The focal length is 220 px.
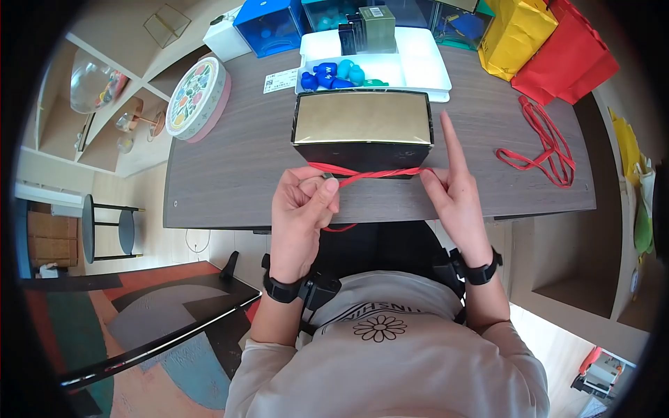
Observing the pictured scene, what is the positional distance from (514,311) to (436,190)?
1.237 metres

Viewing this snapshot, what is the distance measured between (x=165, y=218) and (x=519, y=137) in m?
0.769

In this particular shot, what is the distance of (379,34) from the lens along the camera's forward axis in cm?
26.8

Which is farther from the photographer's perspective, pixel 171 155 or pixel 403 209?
pixel 171 155

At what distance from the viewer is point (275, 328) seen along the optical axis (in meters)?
0.277

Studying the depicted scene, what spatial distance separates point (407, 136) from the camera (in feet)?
0.590

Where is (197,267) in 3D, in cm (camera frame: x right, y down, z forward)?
(-79.1, 29.9, 94.3)

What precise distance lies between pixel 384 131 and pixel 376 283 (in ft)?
0.831

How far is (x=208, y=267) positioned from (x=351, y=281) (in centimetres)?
99.1

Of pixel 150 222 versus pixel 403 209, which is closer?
pixel 403 209

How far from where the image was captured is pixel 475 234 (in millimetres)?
214

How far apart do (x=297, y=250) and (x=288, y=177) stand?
0.086 m

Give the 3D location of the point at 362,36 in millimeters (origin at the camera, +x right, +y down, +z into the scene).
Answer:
(36, -317, 287)

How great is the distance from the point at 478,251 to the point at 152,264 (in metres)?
1.794

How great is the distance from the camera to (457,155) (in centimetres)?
20.8

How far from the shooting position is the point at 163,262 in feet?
3.508

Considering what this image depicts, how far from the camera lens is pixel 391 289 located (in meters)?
0.332

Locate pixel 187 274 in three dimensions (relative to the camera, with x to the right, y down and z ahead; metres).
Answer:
(-0.794, 0.314, 0.851)

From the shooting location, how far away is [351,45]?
285 millimetres

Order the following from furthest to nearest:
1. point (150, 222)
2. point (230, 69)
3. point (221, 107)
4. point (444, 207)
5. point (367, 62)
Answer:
point (150, 222)
point (230, 69)
point (221, 107)
point (367, 62)
point (444, 207)

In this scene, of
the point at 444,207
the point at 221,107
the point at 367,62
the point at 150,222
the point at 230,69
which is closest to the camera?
the point at 444,207

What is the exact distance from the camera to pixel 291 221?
22.1 cm
